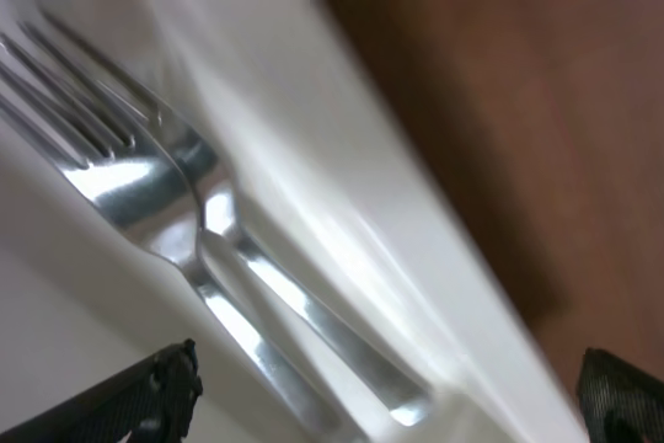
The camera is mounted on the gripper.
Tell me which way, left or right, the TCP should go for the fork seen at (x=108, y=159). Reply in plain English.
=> Confirmed: left.
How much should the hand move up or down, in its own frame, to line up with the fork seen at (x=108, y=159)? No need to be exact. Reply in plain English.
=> 4 cm up in the tool frame.
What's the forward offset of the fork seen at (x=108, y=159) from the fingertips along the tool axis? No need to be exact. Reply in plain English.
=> Approx. 4 cm.
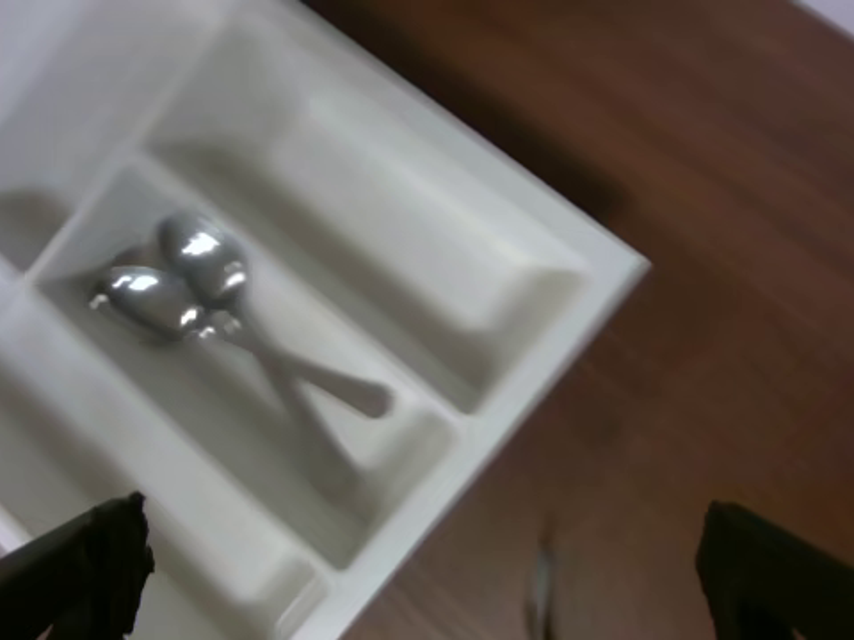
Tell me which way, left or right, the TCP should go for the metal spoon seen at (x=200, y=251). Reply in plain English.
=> Confirmed: left.
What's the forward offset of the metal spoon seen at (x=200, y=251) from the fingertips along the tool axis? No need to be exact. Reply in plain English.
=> Approx. 26 cm.
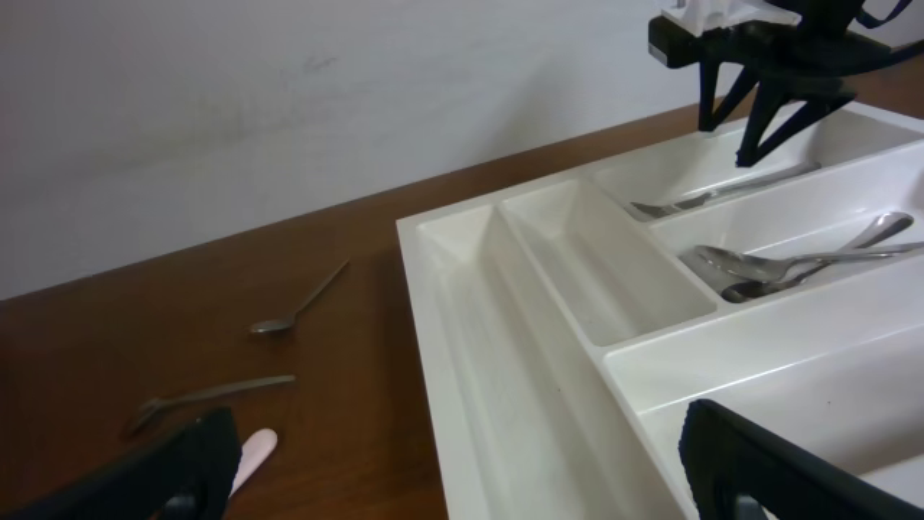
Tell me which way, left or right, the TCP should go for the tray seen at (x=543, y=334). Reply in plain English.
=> Confirmed: right.
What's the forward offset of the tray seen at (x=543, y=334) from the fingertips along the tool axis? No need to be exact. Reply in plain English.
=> Approx. 20 cm.
